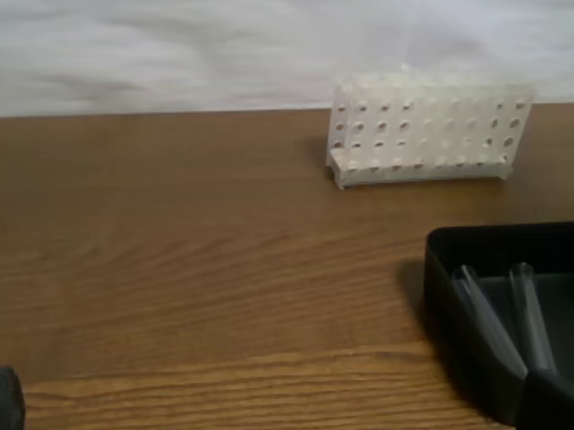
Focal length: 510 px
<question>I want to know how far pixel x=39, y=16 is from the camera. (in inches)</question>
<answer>20.6 inches</answer>
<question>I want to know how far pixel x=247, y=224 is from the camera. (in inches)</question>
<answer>16.6 inches</answer>
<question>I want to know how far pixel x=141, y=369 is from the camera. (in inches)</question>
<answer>11.6 inches</answer>
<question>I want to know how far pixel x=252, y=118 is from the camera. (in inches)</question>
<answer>23.8 inches</answer>
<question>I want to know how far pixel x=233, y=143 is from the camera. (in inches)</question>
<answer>21.6 inches</answer>
